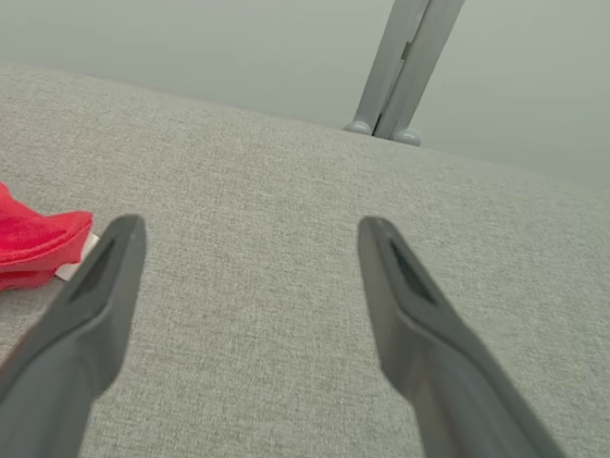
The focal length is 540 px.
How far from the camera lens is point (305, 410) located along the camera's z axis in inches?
8.43

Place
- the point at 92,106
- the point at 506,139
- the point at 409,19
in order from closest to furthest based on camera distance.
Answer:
the point at 92,106
the point at 409,19
the point at 506,139

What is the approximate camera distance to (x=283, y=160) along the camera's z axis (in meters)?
0.351

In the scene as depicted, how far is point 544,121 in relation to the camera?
0.725 meters

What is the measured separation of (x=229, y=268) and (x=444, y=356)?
18.9 centimetres

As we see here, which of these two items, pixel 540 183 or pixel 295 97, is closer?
pixel 540 183

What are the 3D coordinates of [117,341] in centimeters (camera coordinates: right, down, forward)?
(-2.9, 1.7, 8.0)

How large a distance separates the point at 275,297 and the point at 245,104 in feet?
1.586

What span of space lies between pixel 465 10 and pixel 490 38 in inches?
1.94

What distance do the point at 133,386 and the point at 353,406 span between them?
0.089m

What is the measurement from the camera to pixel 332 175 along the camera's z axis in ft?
1.155

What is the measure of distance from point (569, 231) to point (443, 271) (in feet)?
0.418

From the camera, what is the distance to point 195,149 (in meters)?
0.334

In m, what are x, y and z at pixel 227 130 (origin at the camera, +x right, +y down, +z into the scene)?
(-0.055, -0.071, 0.373)

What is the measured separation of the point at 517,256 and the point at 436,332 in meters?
0.270

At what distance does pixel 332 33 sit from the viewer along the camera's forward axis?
63.8cm

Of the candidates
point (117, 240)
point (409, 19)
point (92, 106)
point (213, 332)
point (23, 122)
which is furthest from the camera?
point (409, 19)

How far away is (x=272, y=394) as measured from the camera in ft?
0.705

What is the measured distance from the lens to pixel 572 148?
0.751 m

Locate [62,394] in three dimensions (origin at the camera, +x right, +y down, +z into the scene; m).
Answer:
(-0.032, 0.022, 0.067)

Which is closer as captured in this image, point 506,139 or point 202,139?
point 202,139

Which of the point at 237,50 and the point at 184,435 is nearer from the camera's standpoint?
the point at 184,435

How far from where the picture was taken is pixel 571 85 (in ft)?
2.277
